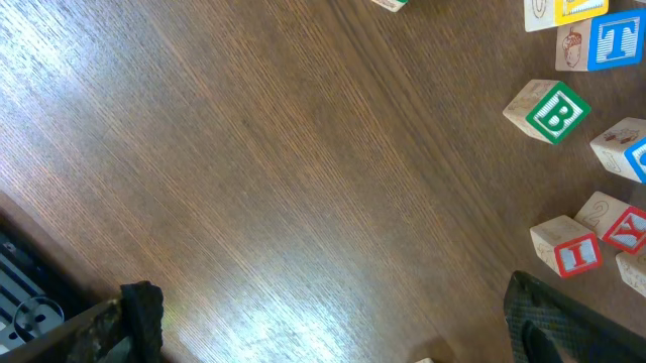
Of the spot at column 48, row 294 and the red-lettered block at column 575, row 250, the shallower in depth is the red-lettered block at column 575, row 250.
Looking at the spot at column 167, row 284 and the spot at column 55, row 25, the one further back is the spot at column 167, row 284.
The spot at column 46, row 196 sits 274 millimeters from the camera.
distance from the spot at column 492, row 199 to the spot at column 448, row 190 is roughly 36 millimeters
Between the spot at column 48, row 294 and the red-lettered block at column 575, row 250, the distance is 434 millimeters.
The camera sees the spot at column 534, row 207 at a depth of 263 millimeters.
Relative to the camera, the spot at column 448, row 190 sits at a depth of 261 millimeters.
